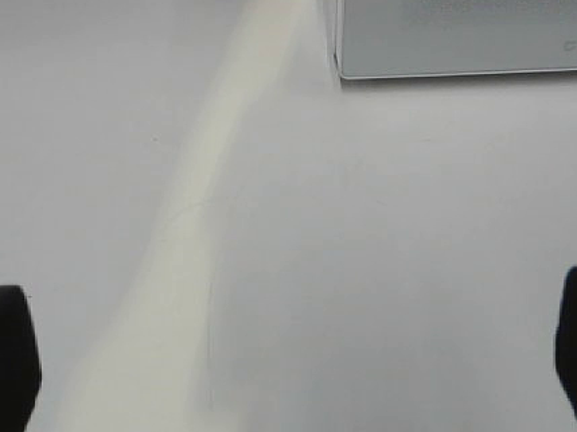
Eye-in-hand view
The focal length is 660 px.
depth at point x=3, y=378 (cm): 11
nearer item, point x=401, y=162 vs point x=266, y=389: point x=266, y=389
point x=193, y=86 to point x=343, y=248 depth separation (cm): 11
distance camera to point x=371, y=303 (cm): 41
